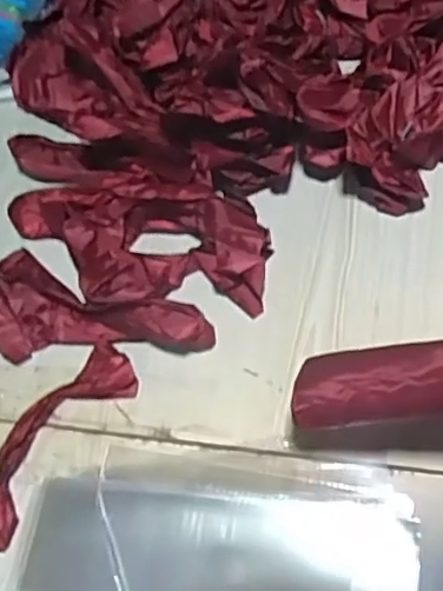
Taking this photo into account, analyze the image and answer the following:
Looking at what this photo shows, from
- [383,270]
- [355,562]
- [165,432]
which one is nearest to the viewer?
[355,562]

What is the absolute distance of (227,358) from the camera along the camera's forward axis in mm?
596

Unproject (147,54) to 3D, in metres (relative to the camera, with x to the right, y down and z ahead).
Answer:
(-0.065, -0.228, 0.713)

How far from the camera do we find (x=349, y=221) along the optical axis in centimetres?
66.0

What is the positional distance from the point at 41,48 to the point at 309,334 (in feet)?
1.299

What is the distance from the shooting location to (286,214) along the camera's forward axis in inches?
26.29

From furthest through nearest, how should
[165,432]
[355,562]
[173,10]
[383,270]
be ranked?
[173,10] → [383,270] → [165,432] → [355,562]

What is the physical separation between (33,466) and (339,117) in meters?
0.396

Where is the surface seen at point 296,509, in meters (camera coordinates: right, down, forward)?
(0.059, 0.169, 0.514)

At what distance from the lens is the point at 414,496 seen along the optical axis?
0.510 metres

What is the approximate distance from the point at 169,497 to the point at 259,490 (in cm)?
7.1

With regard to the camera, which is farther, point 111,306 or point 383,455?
point 111,306

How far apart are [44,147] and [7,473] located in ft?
1.081

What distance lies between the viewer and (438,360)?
41.5cm

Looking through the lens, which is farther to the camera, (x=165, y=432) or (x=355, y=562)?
(x=165, y=432)

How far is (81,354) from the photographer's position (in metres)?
0.621

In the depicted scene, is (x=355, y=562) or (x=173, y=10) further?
(x=173, y=10)

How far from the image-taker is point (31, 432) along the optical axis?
580 mm

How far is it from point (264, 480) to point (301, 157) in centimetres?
33.4

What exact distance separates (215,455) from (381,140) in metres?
0.312

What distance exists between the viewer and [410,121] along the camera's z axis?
60.3cm

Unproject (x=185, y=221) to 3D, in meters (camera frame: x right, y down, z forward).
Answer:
(-0.029, -0.065, 0.656)

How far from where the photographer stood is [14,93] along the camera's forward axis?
77.8cm
